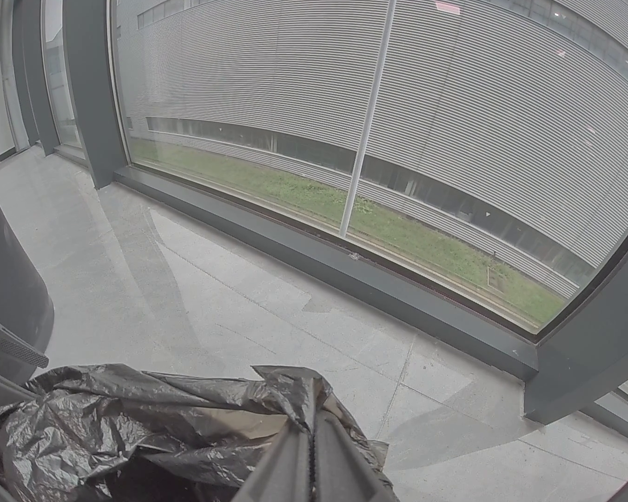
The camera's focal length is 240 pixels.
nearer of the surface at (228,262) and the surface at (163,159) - The surface at (228,262).
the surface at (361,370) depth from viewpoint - 34.1 cm.
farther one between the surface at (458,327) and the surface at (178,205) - The surface at (178,205).
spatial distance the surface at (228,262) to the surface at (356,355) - 31.8 cm.
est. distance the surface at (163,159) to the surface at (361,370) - 83.2 cm.
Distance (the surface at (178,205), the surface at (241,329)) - 44.9 cm.
